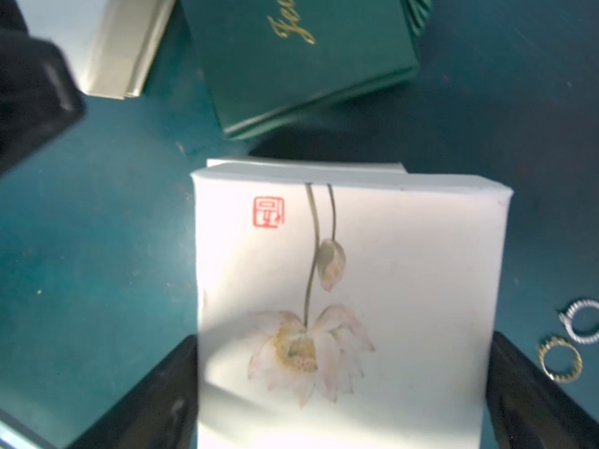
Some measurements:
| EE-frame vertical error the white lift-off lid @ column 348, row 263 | up: 3.6 cm |
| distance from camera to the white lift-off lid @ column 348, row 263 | 7.9 cm |
